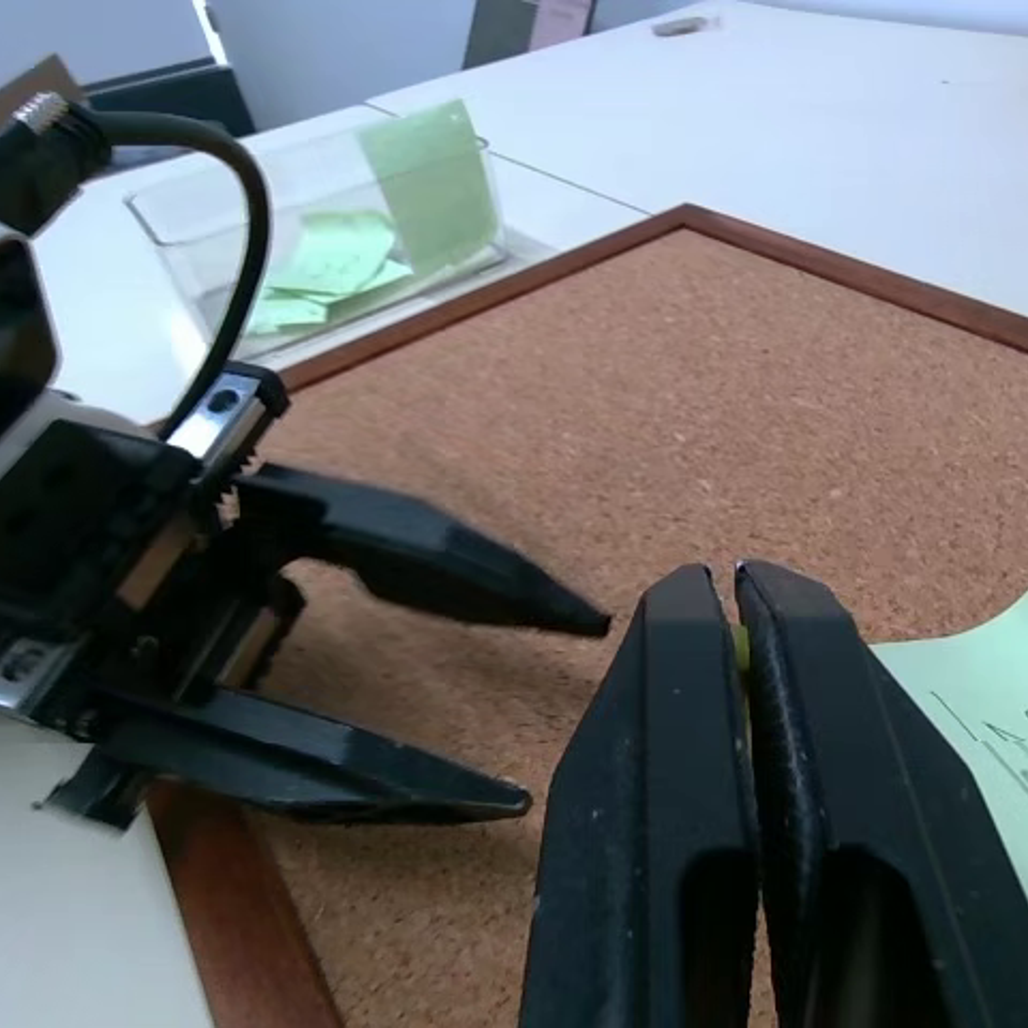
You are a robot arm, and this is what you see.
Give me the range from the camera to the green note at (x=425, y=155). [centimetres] The green note at (x=425, y=155) sits about 35.9 centimetres away.
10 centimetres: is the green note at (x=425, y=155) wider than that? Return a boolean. False
